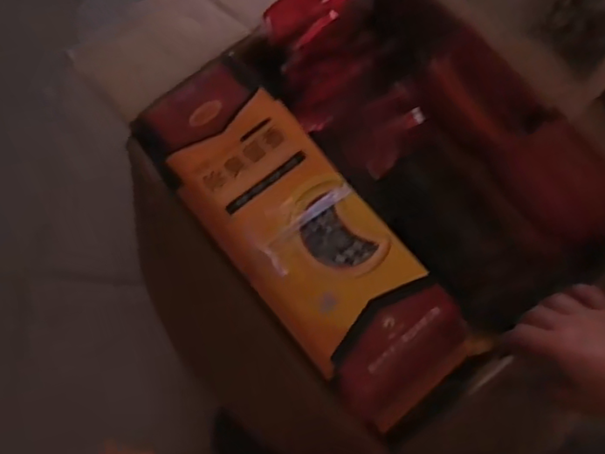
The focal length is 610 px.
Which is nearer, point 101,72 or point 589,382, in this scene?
point 589,382

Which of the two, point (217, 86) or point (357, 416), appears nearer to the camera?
point (357, 416)

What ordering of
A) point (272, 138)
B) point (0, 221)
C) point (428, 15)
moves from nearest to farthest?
point (272, 138), point (428, 15), point (0, 221)

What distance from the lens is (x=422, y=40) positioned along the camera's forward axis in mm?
575

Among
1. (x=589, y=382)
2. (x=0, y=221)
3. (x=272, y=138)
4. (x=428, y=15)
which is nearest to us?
(x=589, y=382)

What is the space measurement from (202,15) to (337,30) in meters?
0.154

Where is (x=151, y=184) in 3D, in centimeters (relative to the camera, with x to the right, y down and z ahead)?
(-13.8, -3.9, 55.8)

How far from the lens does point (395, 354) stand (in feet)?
1.548

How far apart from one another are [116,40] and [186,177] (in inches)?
8.81

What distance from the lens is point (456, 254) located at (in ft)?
2.001

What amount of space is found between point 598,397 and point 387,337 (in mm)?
156

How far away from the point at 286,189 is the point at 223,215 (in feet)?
0.184

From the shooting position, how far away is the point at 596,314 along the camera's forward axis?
482mm

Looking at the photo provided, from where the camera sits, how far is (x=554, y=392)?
1.604ft

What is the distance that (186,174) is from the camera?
507 millimetres

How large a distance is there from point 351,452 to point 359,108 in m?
0.300

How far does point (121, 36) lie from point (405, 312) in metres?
0.413

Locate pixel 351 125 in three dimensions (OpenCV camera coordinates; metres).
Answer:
(0.045, -0.094, 0.565)

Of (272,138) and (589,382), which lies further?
(272,138)

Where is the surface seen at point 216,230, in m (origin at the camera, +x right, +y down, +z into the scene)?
(-0.071, 0.003, 0.511)

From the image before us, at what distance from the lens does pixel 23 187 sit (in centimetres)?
89.2

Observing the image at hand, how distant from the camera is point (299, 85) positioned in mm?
555

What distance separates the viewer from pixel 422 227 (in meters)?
0.616
